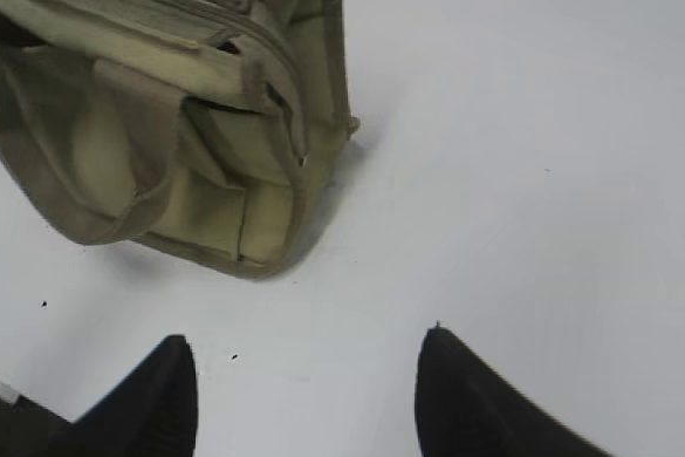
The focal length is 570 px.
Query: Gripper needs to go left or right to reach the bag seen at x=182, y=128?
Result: Left
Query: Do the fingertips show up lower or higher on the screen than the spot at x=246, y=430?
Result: Higher
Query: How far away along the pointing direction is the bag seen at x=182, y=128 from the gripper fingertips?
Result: 21.4cm
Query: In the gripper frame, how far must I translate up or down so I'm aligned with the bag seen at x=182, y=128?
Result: 0.9cm up
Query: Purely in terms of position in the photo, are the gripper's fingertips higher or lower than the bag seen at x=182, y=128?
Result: Lower
